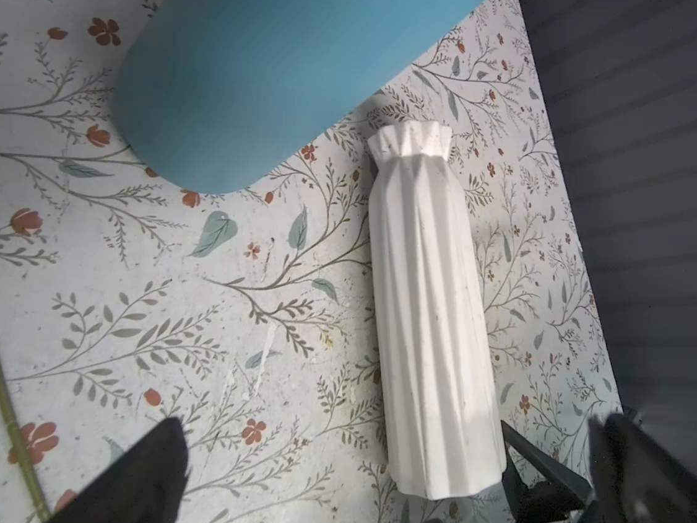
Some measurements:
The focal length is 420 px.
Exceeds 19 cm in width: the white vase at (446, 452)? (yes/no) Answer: No
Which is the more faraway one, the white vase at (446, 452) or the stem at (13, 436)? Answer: The white vase
